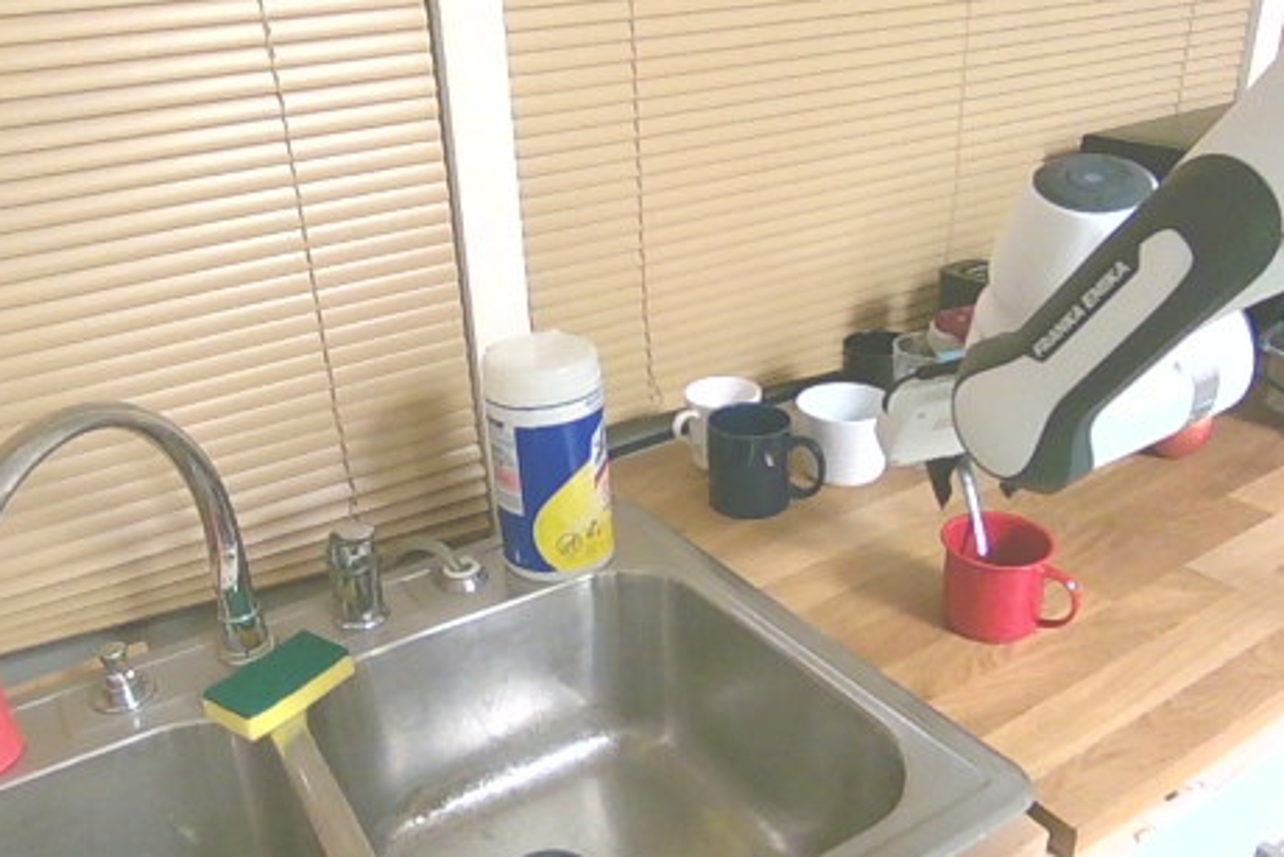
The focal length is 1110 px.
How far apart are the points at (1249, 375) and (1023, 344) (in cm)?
15.0
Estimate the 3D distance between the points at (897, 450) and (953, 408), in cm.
5.4
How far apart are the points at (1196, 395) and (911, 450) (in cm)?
23.0
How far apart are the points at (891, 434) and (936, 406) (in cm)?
4.3
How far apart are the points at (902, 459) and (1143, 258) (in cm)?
33.7
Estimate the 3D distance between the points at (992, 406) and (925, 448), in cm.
20.1
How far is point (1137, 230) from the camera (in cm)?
53.2
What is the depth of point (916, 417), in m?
0.811
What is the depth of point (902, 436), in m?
0.828
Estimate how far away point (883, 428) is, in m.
0.848
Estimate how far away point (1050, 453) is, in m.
0.626
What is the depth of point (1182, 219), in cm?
50.7
